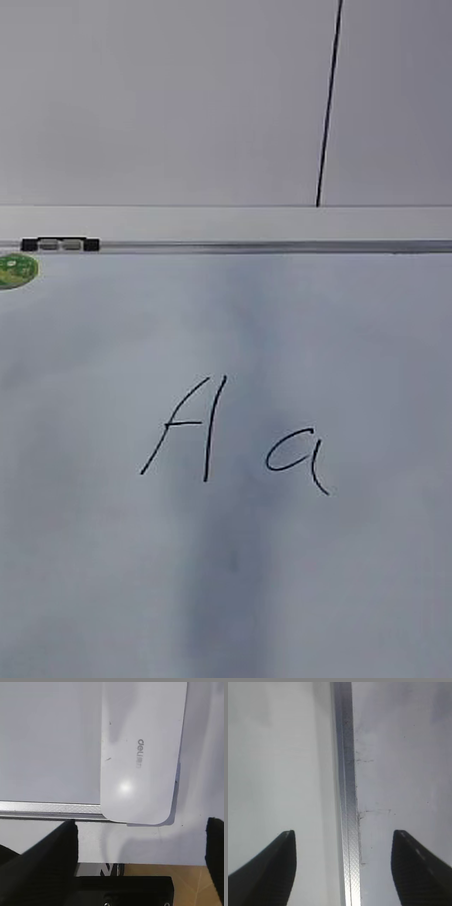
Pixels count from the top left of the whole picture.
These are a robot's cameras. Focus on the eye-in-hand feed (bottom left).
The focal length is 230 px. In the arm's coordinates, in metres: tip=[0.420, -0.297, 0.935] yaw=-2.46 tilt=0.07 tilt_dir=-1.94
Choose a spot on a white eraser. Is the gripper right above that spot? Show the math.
White eraser: pixel (140, 752)
Going straight down, the gripper lands at: (134, 782)
Gap right in the image: about 0.005 m
Gap up in the image: about 0.025 m
Image right, in the arm's axes = (cos(yaw), sin(yaw)) = (cos(-2.46), sin(-2.46)) = (-0.777, -0.630)
Image up, in the arm's axes = (-sin(yaw), cos(yaw)) = (0.630, -0.777)
Move = gap right * image right + gap up * image up = 0.005 * (-0.777, -0.630) + 0.025 * (0.630, -0.777) = (0.012, -0.023) m
New position = tip + move = (0.420, -0.297) + (0.012, -0.023) = (0.432, -0.320) m
Distance to move = sqrt(0.012^2 + (-0.023)^2) = 0.026 m
Lined up (within 0.02 m)? 0.026 >= 0.02, so no
